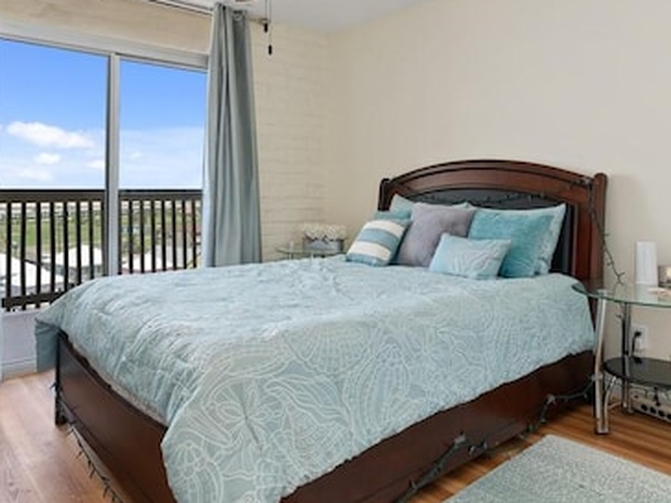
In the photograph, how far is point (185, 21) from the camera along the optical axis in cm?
375

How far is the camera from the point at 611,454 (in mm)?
2358

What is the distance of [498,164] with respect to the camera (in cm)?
335

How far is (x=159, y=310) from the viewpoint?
197 centimetres

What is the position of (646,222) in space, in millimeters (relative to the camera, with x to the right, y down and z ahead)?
(1638, -165, 2785)

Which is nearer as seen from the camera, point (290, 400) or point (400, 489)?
point (290, 400)

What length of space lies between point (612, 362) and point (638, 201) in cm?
85

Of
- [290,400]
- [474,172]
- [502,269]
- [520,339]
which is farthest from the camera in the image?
[474,172]

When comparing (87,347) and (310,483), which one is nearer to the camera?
(310,483)

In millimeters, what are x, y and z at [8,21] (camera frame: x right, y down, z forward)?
(-1992, -1407, 3080)

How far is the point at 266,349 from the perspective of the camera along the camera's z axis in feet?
5.11

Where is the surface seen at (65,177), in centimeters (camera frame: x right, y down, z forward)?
(-205, -57, 396)

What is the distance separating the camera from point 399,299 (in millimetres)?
2208

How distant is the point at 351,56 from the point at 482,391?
10.5 feet

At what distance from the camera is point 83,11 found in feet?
10.9

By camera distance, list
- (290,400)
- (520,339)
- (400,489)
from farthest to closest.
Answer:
(520,339), (400,489), (290,400)

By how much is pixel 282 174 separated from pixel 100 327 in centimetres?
259

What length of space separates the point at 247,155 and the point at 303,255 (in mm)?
912

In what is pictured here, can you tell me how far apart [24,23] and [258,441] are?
306 centimetres

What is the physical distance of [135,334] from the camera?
1833mm

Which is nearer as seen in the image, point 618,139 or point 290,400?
point 290,400

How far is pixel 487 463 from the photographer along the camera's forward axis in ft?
7.53

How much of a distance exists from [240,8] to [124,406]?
3.12 meters
